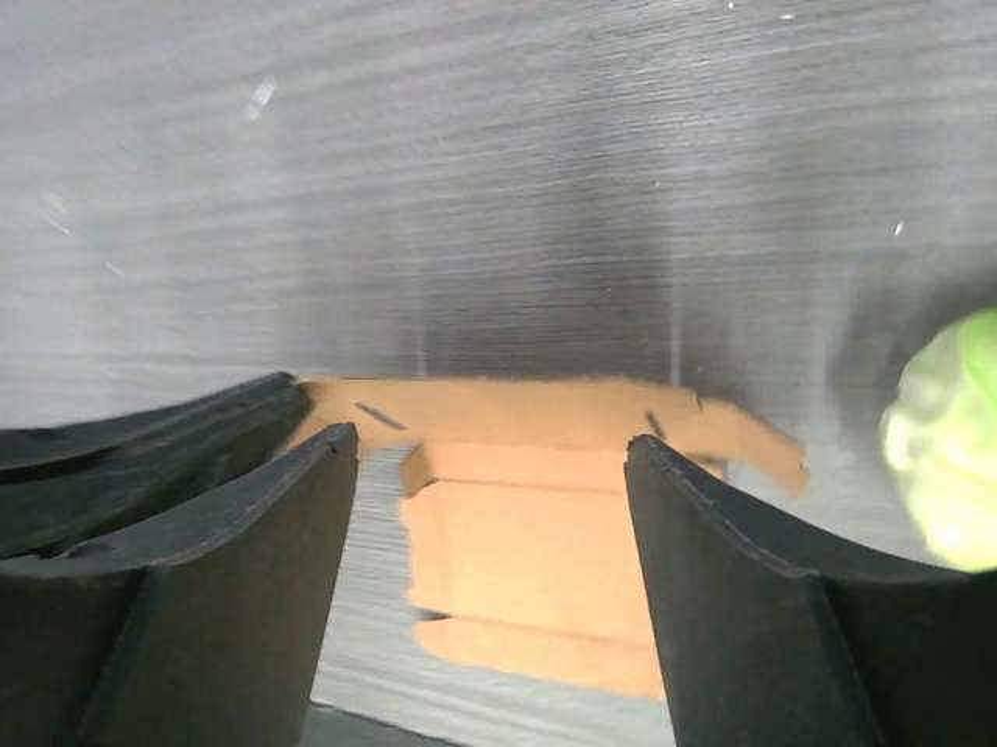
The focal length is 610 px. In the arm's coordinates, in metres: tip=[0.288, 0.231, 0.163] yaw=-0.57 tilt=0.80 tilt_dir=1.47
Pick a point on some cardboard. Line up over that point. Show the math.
Cardboard: pixel (527, 579)
Spot straight below the gripper: (629, 362)
Offset right in the image ≈ -0.048 m
Offset up in the image ≈ -0.119 m
Image right, in the arm's axes = (cos(yaw), sin(yaw)) = (cos(-0.57), sin(-0.57)) = (0.842, -0.540)
Image up, in the arm's axes = (-sin(yaw), cos(yaw)) = (0.540, 0.842)
Move = offset right × image right + offset up × image up = -0.048 × (0.842, -0.540) + (-0.119) × (0.540, 0.842) = (-0.105, -0.074) m
New position = tip + move = (0.288, 0.231) + (-0.105, -0.074) = (0.183, 0.157) m
Length of the move = √((-0.105)² + (-0.074)²) = 0.128 m
Lined up to begin with (within 0.02 m)? 0.128 ≥ 0.02, so no
